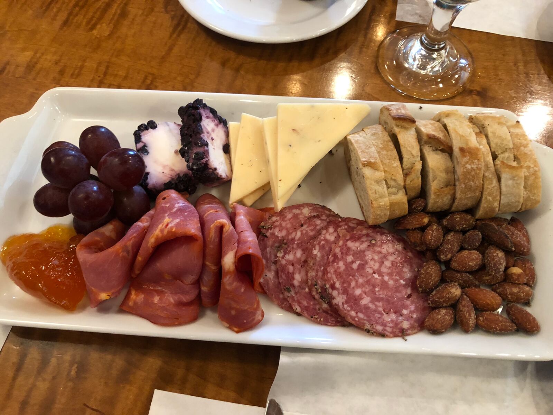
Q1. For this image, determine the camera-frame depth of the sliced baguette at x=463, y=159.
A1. approximately 25.0 cm

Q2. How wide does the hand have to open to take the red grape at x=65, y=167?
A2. approximately 2.1 cm

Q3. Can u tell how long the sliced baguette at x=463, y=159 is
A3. approximately 5.5 cm

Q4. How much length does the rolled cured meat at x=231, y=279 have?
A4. approximately 7.5 cm

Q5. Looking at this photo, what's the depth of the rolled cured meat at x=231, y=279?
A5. approximately 24.0 cm

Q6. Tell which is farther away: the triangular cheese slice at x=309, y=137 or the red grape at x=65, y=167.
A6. the triangular cheese slice

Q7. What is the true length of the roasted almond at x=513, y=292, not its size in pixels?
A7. approximately 2.2 cm

